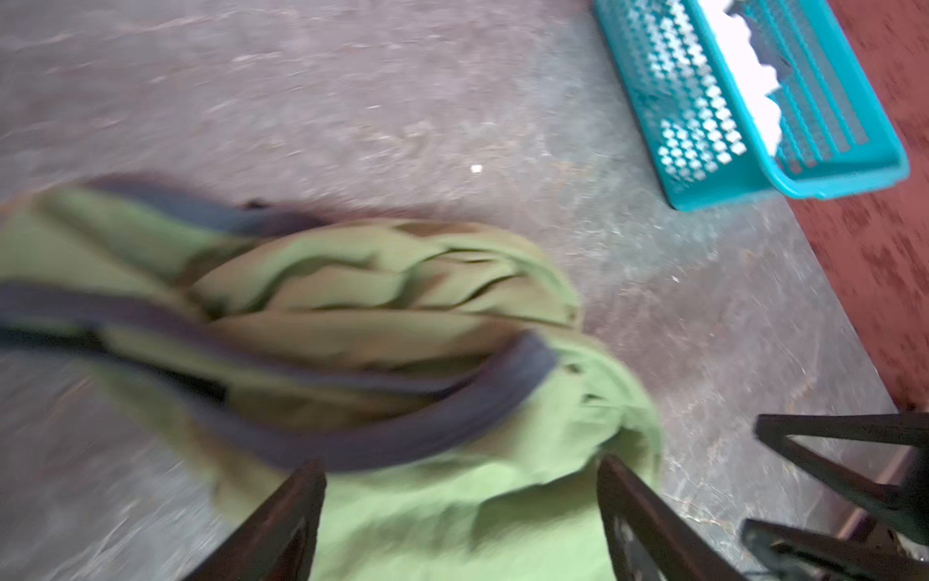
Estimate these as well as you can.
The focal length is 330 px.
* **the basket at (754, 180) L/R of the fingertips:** Right.
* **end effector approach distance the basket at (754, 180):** 23.1 centimeters.
